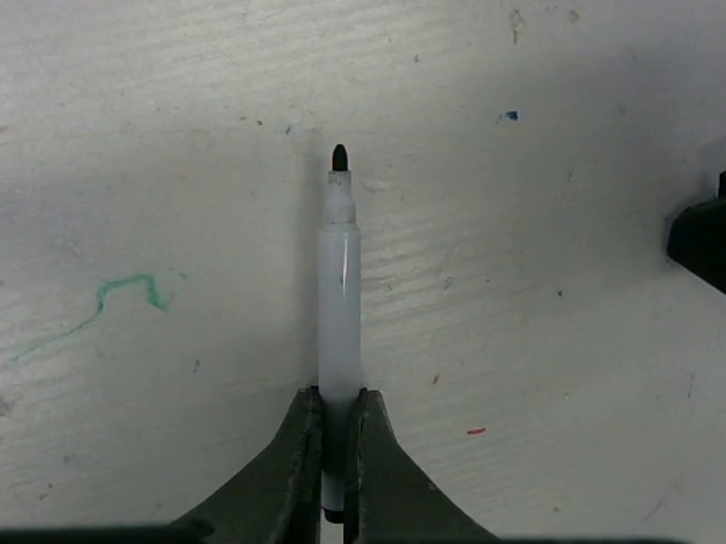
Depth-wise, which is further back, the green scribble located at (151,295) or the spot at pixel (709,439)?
The spot at pixel (709,439)

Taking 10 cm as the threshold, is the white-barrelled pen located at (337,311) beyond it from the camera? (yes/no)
Yes

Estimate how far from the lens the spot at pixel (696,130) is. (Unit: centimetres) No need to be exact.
~16 cm

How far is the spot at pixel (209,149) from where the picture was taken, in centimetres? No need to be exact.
~13 cm

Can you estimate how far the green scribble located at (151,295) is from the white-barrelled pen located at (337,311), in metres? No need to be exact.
~0.04 m

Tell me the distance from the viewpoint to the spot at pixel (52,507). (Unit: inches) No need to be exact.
~6 in

